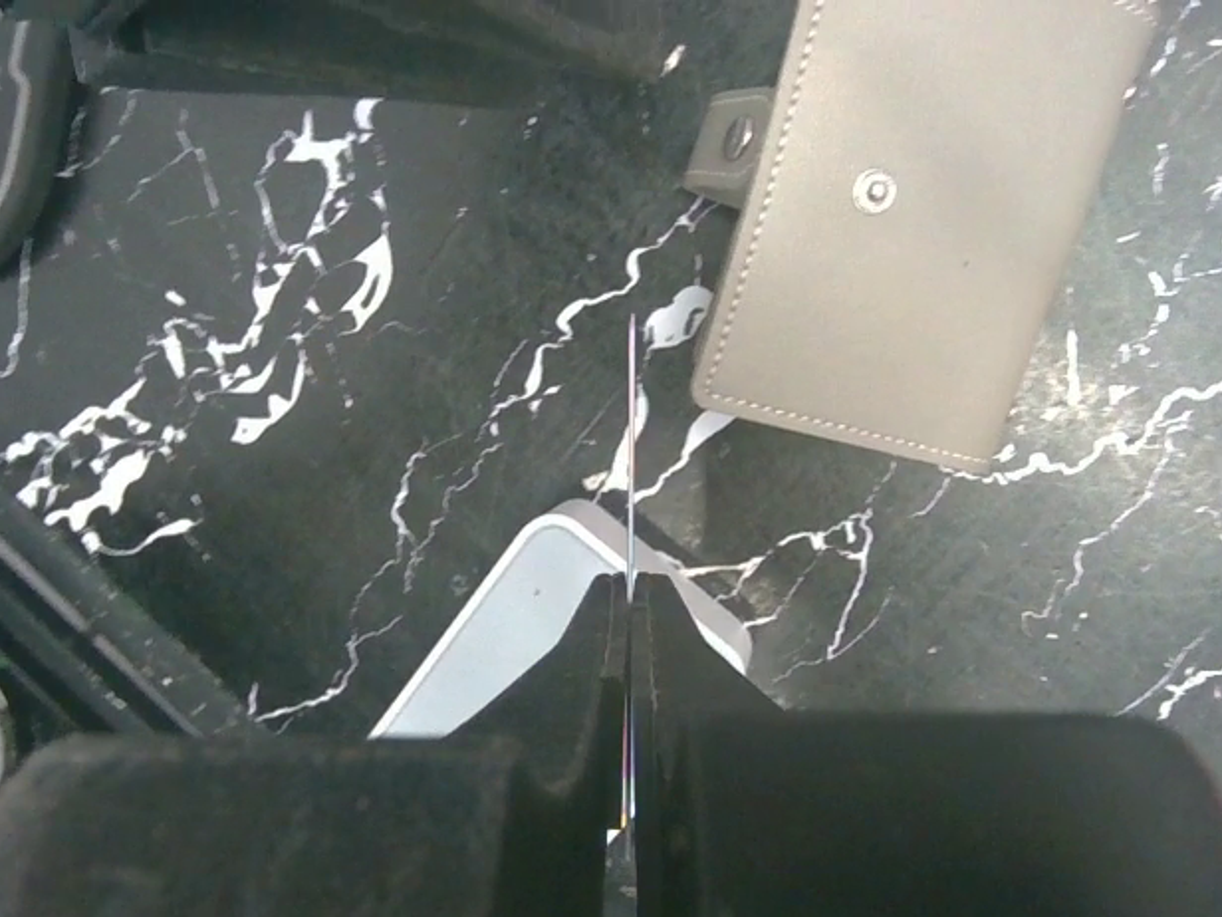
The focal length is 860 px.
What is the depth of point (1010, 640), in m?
0.220
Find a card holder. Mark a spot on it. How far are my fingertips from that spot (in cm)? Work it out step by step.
Where the fingertips would meet: at (633, 595), depth ≈ 14.9 cm
Card holder: at (949, 98), depth ≈ 17.3 cm
Ahead = object depth - fingertip depth = 17.3 - 14.9 = 2.4 cm
Right of the fingertips ≈ 6.4 cm
Down from the fingertips ≈ -9.8 cm
Straight-line distance = sqrt(ahead^2 + right^2 + down^2) = sqrt(2.4^2 + 6.4^2 + (-9.8)^2) = 11.9 cm
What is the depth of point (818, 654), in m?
0.232
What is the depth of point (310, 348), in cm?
24.9
